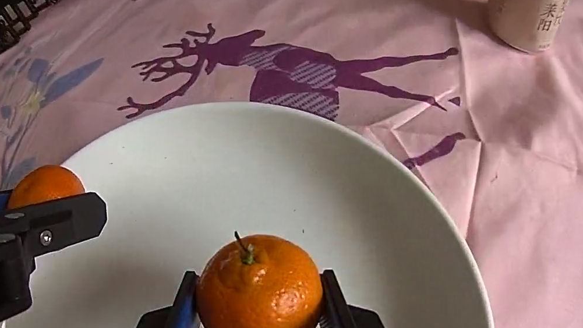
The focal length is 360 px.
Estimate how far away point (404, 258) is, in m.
0.143
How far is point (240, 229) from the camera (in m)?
0.177
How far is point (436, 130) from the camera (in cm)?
18.6
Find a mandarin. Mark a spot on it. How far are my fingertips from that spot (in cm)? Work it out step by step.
Where the fingertips would meet: pixel (265, 289), depth ≈ 12.9 cm
Mandarin: pixel (258, 292), depth ≈ 10.2 cm
Ahead = object depth − fingertip depth = 10.2 − 12.9 = -2.7 cm
Right of the fingertips ≈ -0.2 cm
Down from the fingertips ≈ -0.7 cm
Total distance = √(ahead² + right² + down²) = √((-2.7)² + (-0.2)² + (-0.7)²) = 2.8 cm
